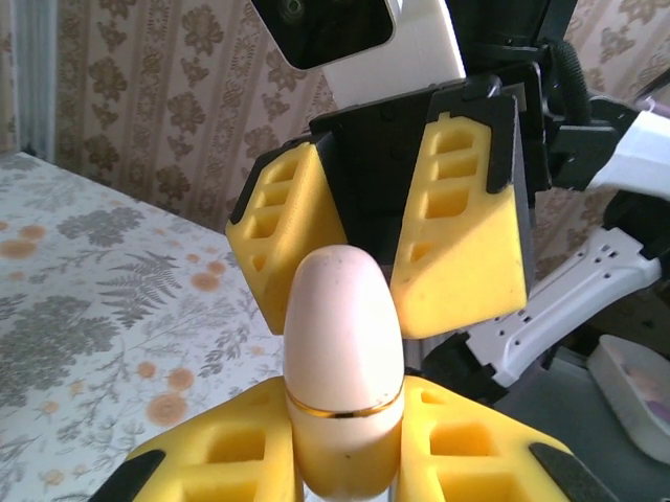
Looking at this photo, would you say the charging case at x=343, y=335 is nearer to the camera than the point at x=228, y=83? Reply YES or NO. YES
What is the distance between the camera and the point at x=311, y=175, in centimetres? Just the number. 13.5
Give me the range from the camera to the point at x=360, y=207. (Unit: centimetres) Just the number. 17.0
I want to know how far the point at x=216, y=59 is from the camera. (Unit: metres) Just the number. 0.645
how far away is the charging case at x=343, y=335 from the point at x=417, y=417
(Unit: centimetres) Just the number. 2.0
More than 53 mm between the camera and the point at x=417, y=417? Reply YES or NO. YES
